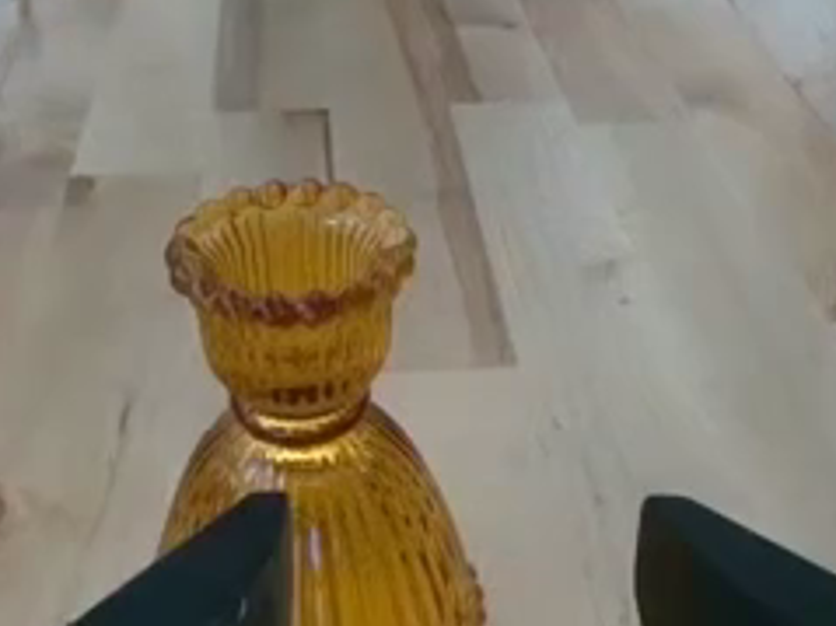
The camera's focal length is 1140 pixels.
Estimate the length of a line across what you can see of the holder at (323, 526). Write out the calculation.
Real size ≈ 4.6 cm
Edges: (174, 500), (422, 454)
Size in pixels = sqrt((422 - 174)^2 + (500 - 454)^2) = 252 px
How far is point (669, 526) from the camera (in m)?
0.099
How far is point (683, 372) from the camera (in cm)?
29.4
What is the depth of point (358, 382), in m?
0.180
